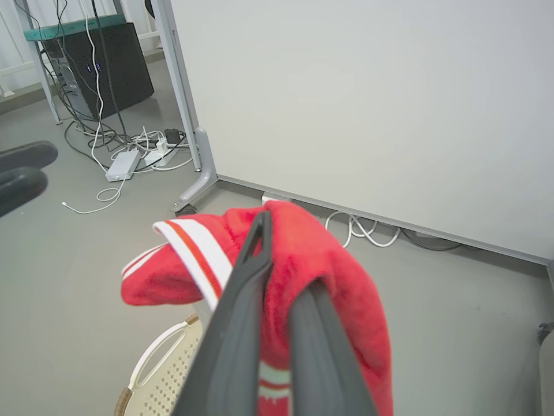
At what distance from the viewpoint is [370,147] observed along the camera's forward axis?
630 millimetres

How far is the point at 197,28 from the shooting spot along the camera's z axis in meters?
0.663

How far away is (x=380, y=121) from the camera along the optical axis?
0.588m

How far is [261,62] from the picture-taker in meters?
0.635

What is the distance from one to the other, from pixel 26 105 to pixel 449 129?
280.4 cm

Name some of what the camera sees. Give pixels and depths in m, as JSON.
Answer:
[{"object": "black computer tower", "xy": [126, 68], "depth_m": 1.849}]

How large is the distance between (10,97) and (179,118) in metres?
1.478

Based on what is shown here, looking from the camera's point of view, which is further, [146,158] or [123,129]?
[123,129]

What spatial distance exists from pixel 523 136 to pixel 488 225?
208 millimetres

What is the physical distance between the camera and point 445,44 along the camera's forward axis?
0.458 m

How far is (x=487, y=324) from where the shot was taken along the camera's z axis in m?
0.565

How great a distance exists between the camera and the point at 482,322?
570mm

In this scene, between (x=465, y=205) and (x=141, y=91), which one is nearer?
(x=465, y=205)

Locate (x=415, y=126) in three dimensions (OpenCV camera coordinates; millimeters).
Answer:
(278, -165, 559)

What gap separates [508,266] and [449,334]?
0.270 meters

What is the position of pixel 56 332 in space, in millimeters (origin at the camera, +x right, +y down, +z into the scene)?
(-501, 283, 619)

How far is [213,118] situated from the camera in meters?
0.806

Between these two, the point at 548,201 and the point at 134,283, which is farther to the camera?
the point at 548,201
